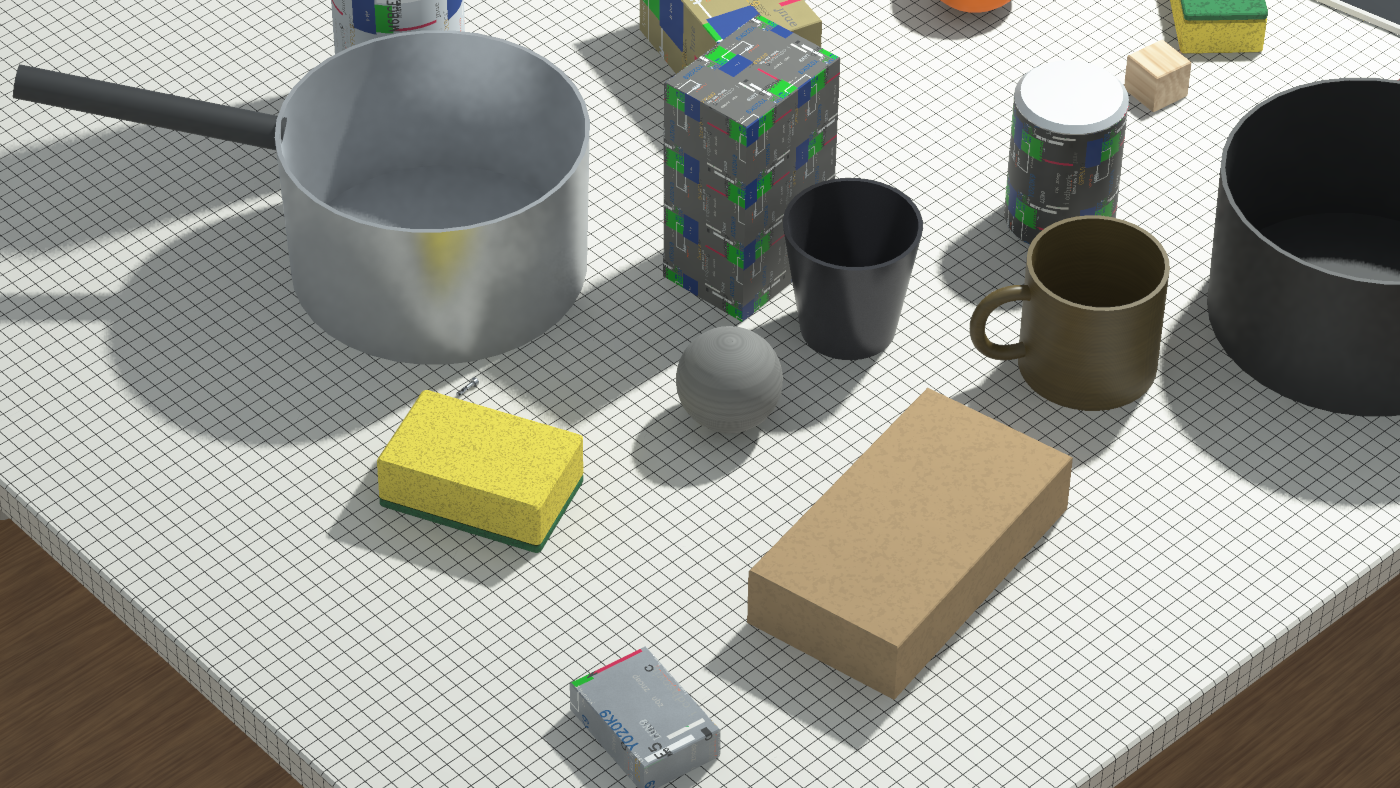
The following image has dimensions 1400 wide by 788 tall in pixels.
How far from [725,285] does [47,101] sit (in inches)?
17.57

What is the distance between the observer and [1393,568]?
2.381 meters

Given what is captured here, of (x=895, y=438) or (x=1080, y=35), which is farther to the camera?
(x=1080, y=35)

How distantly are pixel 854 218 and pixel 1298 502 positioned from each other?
0.338m

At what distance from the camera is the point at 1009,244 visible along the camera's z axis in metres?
2.565

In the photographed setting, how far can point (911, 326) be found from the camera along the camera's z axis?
2.507 m

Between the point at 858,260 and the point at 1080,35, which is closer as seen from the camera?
the point at 858,260

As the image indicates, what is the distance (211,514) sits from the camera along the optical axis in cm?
237.9

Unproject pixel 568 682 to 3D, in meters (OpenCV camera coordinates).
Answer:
(-0.077, 0.169, 2.282)

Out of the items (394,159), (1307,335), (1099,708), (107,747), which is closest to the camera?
(1099,708)

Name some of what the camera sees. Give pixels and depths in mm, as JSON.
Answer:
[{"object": "pot", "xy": [409, 168], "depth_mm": 2609}, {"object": "can", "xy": [1064, 146], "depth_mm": 2491}]

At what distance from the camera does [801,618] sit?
228.2cm

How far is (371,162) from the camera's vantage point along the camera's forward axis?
2592 millimetres

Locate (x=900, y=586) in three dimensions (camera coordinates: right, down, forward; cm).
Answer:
(11.7, 11.3, 227.7)

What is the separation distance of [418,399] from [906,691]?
0.360 meters

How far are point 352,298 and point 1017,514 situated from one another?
450 mm

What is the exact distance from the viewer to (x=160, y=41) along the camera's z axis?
8.893 feet

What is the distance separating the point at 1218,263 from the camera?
247.1 cm
